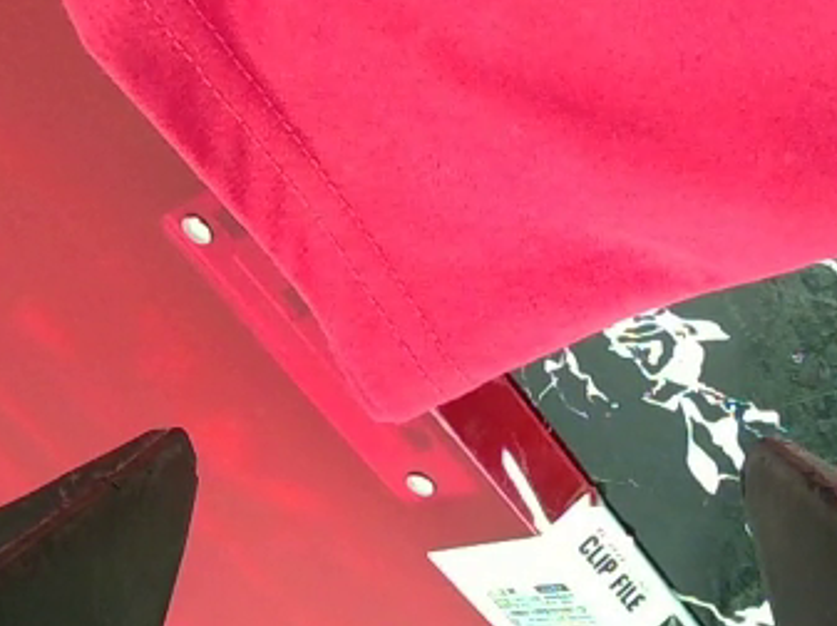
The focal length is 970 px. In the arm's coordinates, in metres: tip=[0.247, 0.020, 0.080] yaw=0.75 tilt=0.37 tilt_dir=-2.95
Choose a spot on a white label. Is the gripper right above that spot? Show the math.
White label: at (572, 594)
Where the gripper would land: (567, 251)
Gap right in the image ≈ 0.009 m
Gap up in the image ≈ -0.109 m
Image right, in the arm's axes = (cos(yaw), sin(yaw)) = (cos(0.75), sin(0.75)) = (0.732, 0.682)
Image up, in the arm's axes = (-sin(yaw), cos(yaw)) = (-0.682, 0.732)
Move = gap right × image right + gap up × image up = 0.009 × (0.732, 0.682) + (-0.109) × (-0.682, 0.732) = (0.081, -0.074) m
Goal = tip + move = (0.247, 0.020) + (0.081, -0.074) = (0.328, -0.054) m
Length of the move = √(0.081² + (-0.074)²) = 0.110 m
Lined up (within 0.02 m)? 0.110 ≥ 0.02, so no
